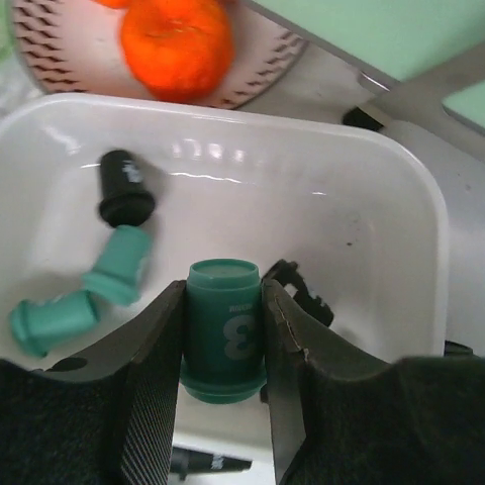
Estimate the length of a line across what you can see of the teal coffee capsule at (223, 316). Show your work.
Real size ~ 4.8 cm
Endpoints: (223, 259), (223, 403)
Size in pixels = 403 - 259 = 144 px
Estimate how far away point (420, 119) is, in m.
0.234
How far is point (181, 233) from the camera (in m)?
0.261
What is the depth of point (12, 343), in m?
0.224
